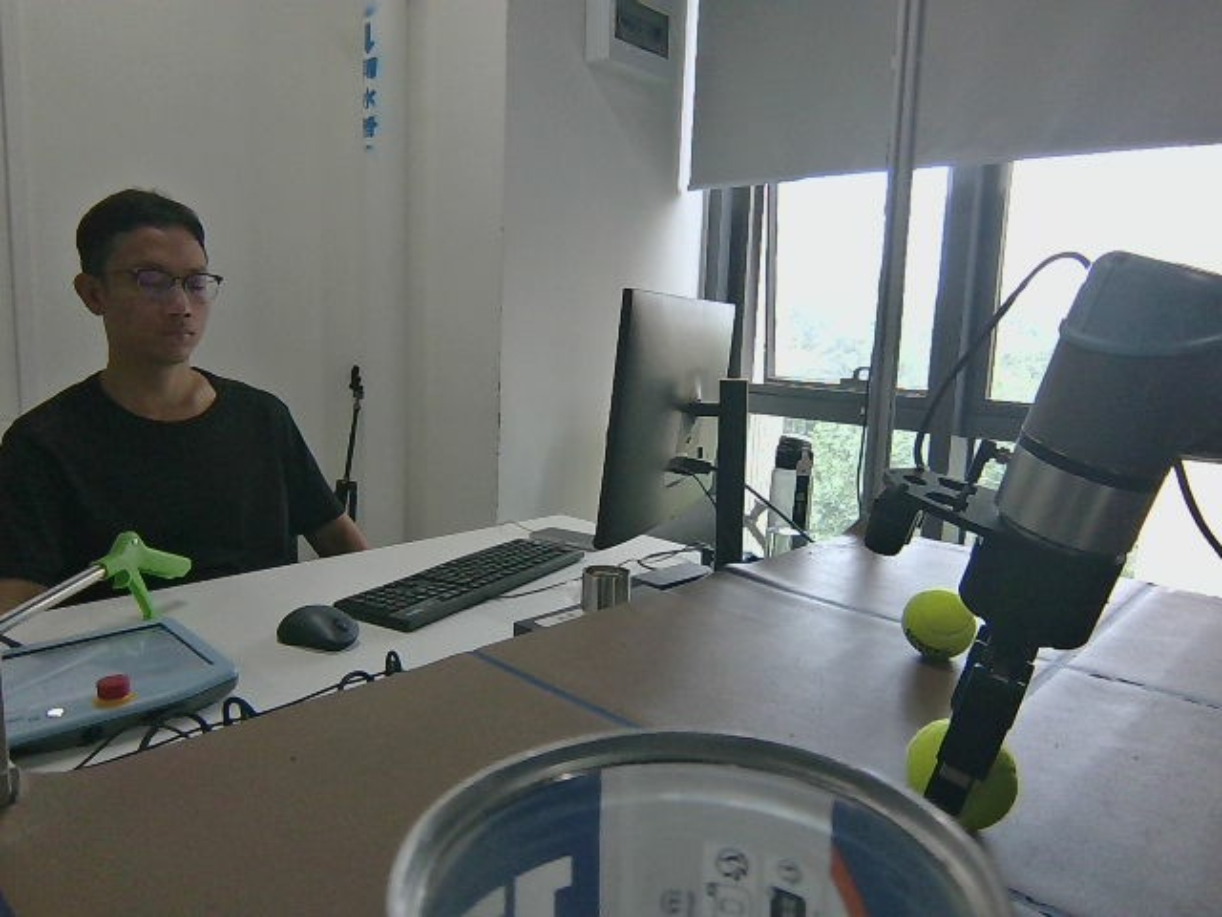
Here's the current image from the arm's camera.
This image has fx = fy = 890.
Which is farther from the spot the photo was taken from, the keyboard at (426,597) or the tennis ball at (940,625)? keyboard
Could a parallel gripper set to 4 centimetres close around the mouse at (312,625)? No
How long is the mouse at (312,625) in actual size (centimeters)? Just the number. 9.4
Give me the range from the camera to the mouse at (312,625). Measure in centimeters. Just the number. 109.9
